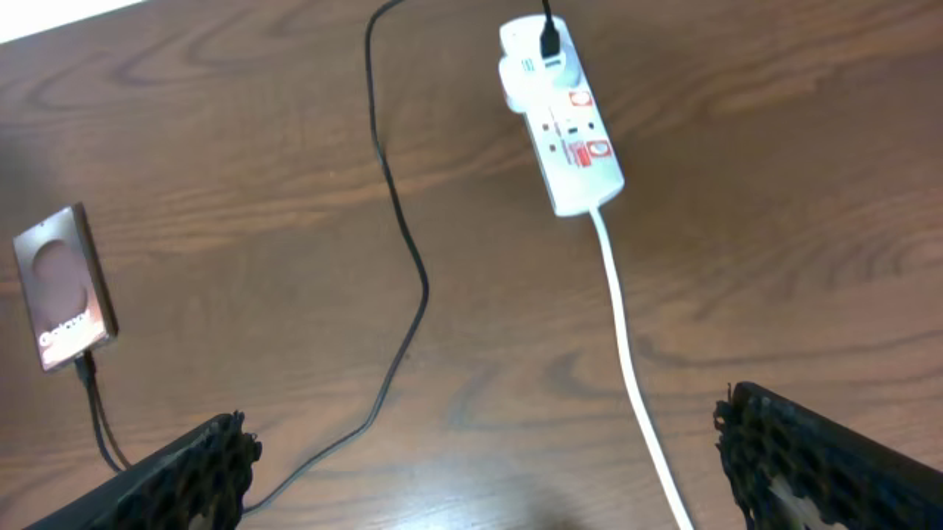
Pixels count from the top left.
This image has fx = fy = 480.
**Tell me the along-axis distance from the gripper's tips to the black plug at (551,36). Report lengths in millimeters. Reply in plain English.**
It's 372mm.

**Shift the hand to face the black plug at (551,36): how much over and up or down (millimeters)? Reply in plain English.**
Move the gripper 69mm right and 78mm up.

